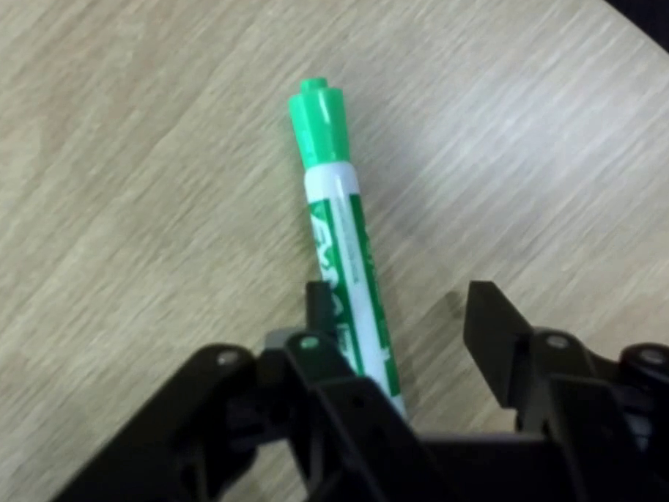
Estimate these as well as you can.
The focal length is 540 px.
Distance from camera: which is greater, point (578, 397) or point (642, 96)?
Farther: point (642, 96)
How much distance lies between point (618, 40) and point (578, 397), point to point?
My estimate is 13.7 centimetres.
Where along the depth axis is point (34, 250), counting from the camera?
About 16.7 centimetres from the camera.
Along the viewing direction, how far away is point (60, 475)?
Maybe 16.8 centimetres.
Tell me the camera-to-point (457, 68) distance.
Maybe 17.8 centimetres.
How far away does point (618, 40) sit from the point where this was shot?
Around 18.5 centimetres.
